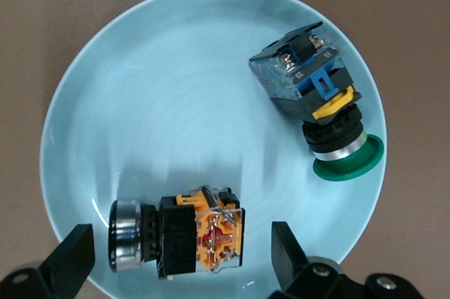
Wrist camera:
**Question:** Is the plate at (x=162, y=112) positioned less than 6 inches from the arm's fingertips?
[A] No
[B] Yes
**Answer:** B

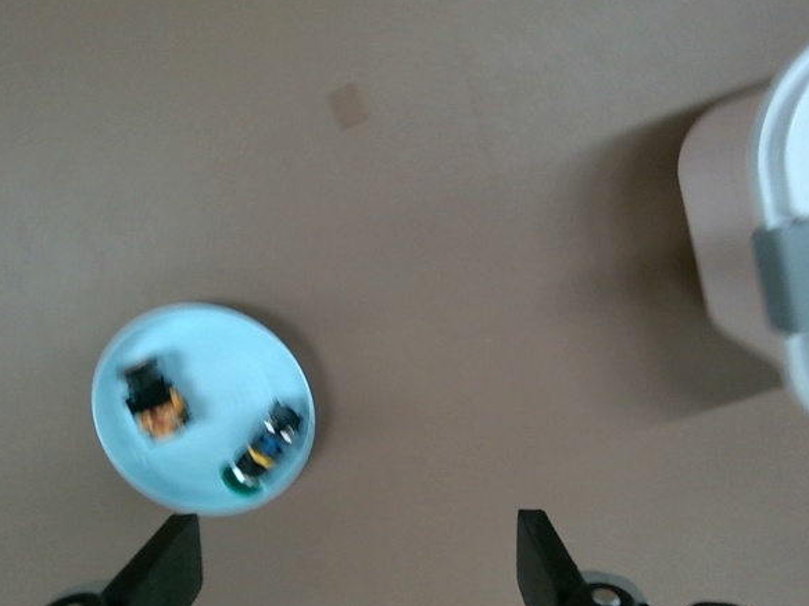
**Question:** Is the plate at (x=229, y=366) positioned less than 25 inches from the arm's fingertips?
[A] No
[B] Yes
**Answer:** B

